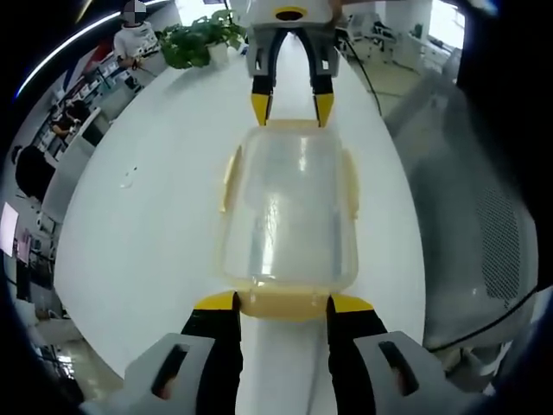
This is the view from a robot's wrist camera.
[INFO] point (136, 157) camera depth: 37.8 cm.
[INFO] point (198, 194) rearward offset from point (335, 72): 13.3 cm.
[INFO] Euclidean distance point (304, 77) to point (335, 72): 36.7 cm.
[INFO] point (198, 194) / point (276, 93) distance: 31.7 cm.
